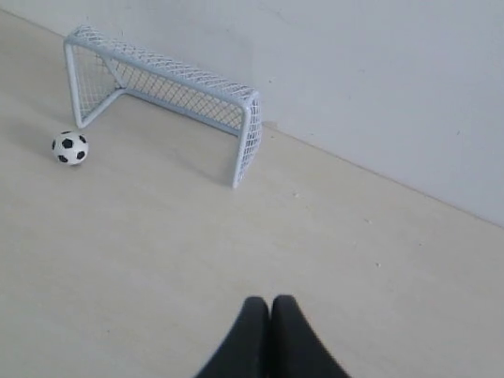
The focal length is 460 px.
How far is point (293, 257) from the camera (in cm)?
48.2
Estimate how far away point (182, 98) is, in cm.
57.2
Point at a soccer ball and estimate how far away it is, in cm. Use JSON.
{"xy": [70, 145], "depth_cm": 48.8}
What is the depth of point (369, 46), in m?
0.474
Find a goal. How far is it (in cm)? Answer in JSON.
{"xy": [108, 68], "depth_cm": 55.5}
